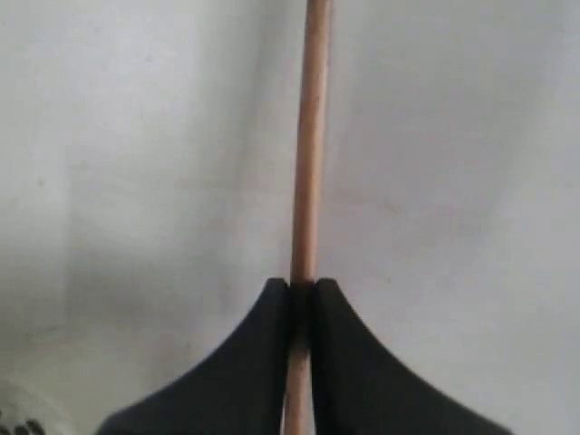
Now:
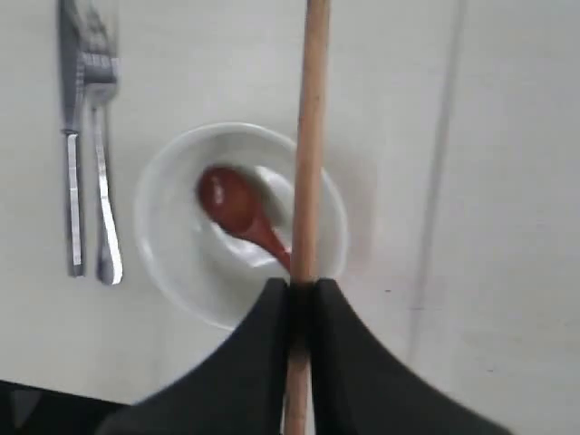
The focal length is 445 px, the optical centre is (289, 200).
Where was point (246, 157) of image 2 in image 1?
out of view
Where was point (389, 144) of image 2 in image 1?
hidden
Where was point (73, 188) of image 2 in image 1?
out of view
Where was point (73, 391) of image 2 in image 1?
out of view
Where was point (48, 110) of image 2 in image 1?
out of view
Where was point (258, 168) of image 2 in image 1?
out of view
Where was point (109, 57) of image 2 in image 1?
out of view
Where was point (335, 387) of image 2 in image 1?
on the gripper
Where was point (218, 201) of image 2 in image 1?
out of view
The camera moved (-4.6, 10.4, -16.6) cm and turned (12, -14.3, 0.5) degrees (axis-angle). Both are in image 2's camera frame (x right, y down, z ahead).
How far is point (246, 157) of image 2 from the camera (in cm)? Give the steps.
Match in image 1: out of view, so can't triangulate
Depth by eye ≈ 30.1 cm
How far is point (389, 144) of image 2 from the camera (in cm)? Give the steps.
Match in image 1: hidden, so can't triangulate
Depth by eye ≈ 28.9 cm
